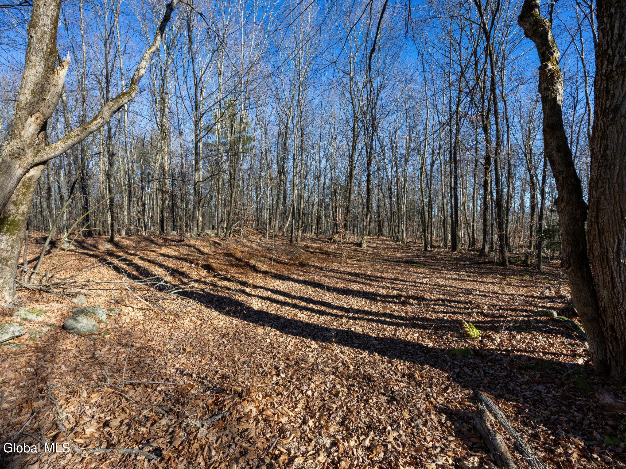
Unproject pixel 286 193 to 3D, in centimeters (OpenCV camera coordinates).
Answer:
(-321, -499, 3311)

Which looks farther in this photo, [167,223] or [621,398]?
[167,223]

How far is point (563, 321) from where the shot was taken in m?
4.73

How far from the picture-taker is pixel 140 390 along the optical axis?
2.97 meters

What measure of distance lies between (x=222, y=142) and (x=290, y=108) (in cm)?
1160

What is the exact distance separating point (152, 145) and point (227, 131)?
15.3 ft

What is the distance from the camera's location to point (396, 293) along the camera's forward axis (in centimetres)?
763

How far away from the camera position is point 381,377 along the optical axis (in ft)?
12.1

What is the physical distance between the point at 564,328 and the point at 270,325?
5152 mm

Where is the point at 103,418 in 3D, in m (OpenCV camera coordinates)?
(-1.93, 1.69, 2.50)

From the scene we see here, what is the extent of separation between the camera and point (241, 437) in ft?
8.12

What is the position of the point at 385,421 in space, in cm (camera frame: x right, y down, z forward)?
(75, 195, 285)

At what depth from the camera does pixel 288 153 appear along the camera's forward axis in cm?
2208

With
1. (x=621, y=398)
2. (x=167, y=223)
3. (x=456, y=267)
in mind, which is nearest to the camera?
(x=621, y=398)

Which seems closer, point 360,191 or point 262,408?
point 262,408

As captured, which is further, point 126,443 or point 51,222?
point 51,222

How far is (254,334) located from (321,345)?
1.26 metres

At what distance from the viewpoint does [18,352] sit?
3066mm

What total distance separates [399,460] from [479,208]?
40052mm

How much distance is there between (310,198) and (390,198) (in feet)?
39.9

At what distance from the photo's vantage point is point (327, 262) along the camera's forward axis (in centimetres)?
1233

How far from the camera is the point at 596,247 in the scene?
299 cm

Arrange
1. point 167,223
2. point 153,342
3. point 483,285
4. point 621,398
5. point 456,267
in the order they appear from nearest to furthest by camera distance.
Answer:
point 621,398 < point 153,342 < point 483,285 < point 456,267 < point 167,223
